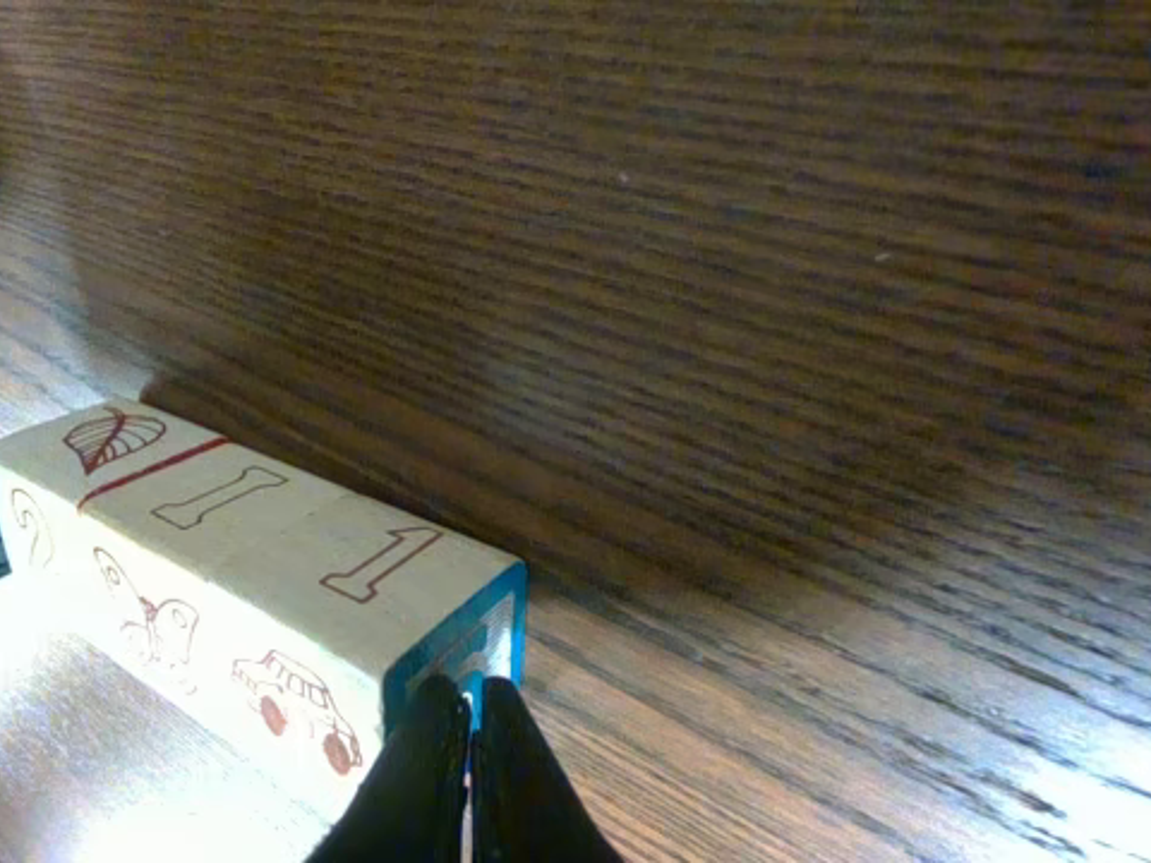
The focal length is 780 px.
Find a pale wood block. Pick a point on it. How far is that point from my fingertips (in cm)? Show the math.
Where the fingertips would meet: at (463, 714), depth ≈ 9.5 cm
Pale wood block: at (272, 595), depth ≈ 9.7 cm
Ahead = object depth - fingertip depth = 9.7 - 9.5 = 0.2 cm
Right of the fingertips ≈ -2.4 cm
Down from the fingertips ≈ -1.4 cm
Straight-line distance = sqrt(ahead^2 + right^2 + down^2) = sqrt(0.2^2 + (-2.4)^2 + (-1.4)^2) = 2.8 cm
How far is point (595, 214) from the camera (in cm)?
8.6
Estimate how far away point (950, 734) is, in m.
0.081
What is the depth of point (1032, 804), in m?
0.078
